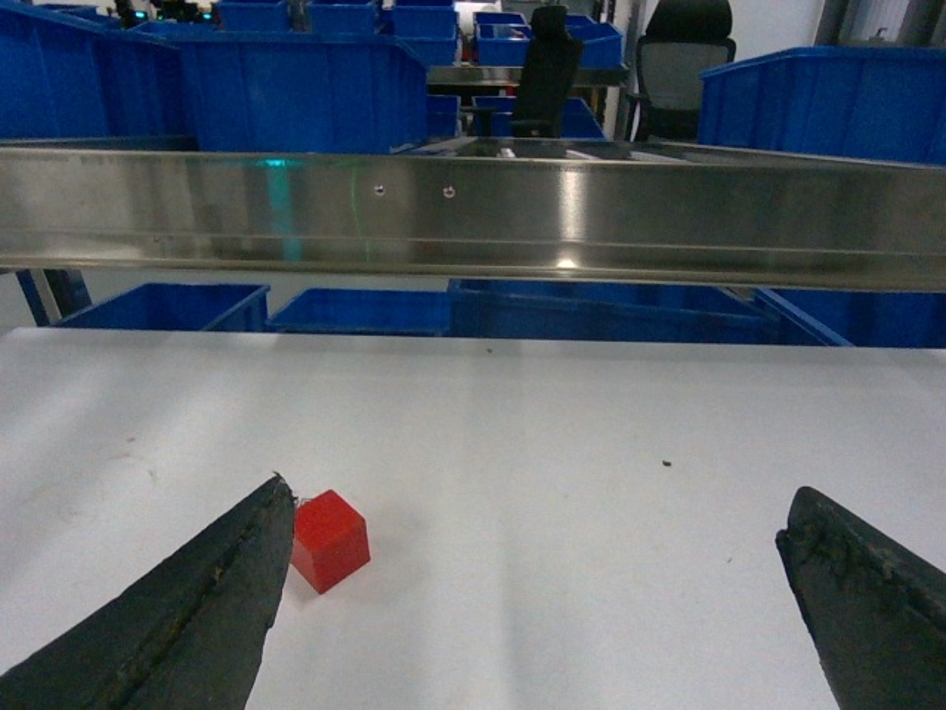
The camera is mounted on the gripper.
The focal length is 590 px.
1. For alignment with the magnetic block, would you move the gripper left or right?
I'd say left.
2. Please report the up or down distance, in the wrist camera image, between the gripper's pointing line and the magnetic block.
Approximately 0.170 m down.
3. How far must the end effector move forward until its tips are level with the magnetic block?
0.152 m or so.
